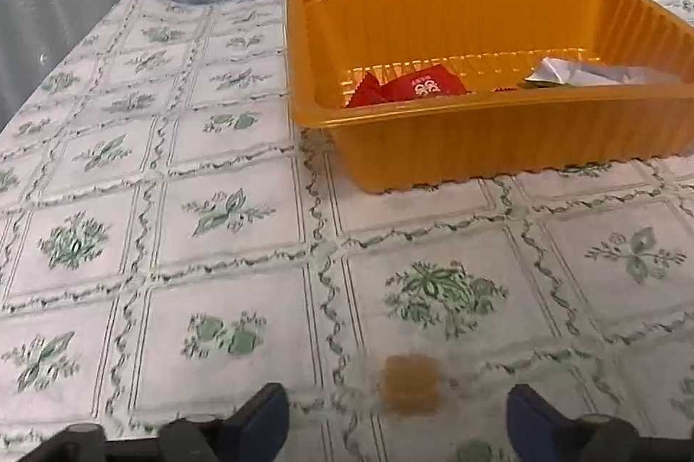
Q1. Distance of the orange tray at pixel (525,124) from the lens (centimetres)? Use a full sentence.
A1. The camera is separated from the orange tray at pixel (525,124) by 26.0 centimetres.

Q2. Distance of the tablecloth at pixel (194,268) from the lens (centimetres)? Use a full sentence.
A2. The camera is separated from the tablecloth at pixel (194,268) by 26.0 centimetres.

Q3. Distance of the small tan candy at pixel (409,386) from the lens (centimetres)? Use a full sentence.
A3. The camera is separated from the small tan candy at pixel (409,386) by 20.0 centimetres.

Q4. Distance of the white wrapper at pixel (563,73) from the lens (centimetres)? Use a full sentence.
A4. The camera is separated from the white wrapper at pixel (563,73) by 34.6 centimetres.

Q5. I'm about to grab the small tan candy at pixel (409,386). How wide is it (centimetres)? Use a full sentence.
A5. Side to side, the width of the small tan candy at pixel (409,386) is about 2.4 centimetres.

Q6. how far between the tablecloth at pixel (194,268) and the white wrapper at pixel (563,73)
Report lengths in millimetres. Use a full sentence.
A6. In the real scene, the tablecloth at pixel (194,268) and the white wrapper at pixel (563,73) are separated by 271 millimetres, point to point.

